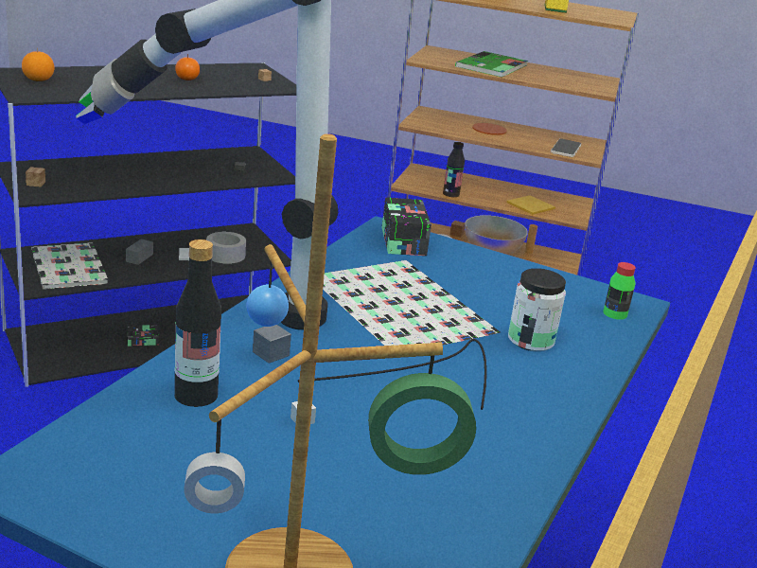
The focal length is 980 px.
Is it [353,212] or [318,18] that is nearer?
[318,18]

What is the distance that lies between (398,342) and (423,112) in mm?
1586

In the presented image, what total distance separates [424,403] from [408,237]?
52.1 centimetres

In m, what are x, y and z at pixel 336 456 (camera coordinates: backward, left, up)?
(-1.272, 0.055, -0.225)

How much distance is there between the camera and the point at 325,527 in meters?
1.145

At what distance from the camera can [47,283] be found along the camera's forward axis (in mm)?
2433

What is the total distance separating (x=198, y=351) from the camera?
1301mm

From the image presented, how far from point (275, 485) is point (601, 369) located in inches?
23.86

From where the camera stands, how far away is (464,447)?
3.190ft

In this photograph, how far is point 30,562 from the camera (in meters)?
1.930

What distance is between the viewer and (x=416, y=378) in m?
0.951

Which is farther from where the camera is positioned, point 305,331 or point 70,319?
point 70,319

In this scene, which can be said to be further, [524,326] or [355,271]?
[355,271]

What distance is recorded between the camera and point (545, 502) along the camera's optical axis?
1.234m

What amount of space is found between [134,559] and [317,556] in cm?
19.9

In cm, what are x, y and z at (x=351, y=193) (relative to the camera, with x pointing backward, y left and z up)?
(-395.9, 10.9, 36.7)

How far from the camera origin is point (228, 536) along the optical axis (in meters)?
1.114
